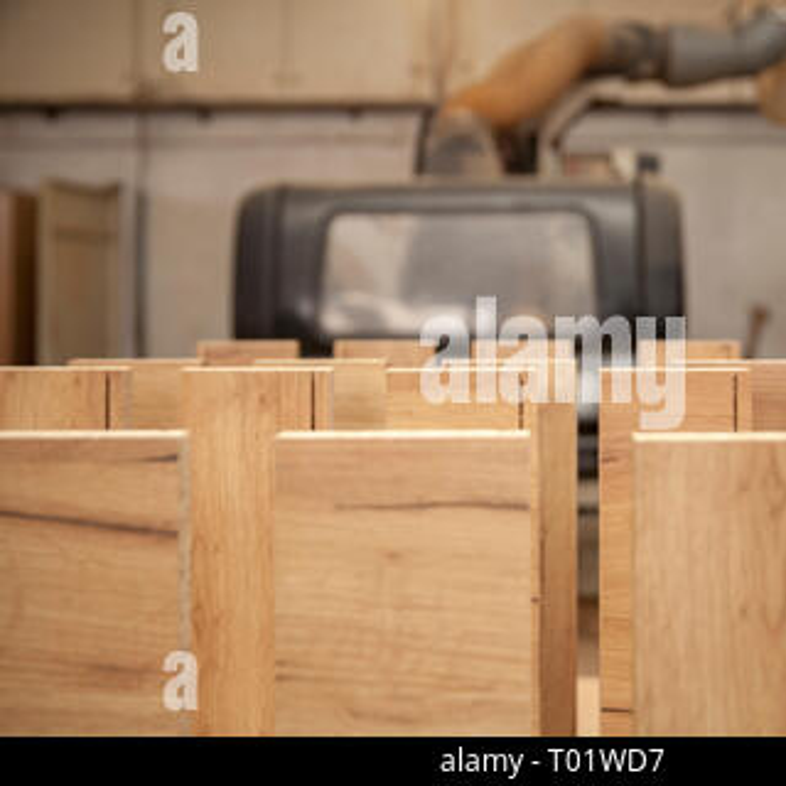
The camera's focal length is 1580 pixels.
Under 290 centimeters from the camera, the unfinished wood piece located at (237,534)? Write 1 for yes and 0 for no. 1
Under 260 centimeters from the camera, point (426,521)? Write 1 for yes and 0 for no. 1
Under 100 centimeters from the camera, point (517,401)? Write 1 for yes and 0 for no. 0
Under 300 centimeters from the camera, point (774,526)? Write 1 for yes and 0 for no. 1
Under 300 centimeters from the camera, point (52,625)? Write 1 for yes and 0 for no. 1
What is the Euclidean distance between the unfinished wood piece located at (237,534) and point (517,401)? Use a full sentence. Taking depth into account, the unfinished wood piece located at (237,534) and point (517,401) are 350 millimeters apart.
